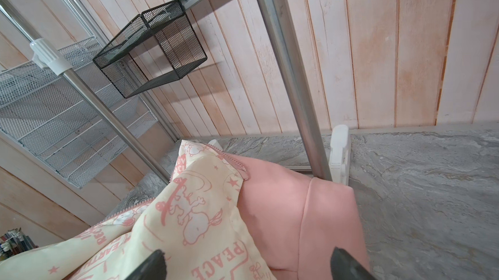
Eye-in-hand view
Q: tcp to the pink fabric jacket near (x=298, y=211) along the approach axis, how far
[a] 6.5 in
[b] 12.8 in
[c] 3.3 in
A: c
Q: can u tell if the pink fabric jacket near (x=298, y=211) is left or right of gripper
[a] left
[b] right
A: b
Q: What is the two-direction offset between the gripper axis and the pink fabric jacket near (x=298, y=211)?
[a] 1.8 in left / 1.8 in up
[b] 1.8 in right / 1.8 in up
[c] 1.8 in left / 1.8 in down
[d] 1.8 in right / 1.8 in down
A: d
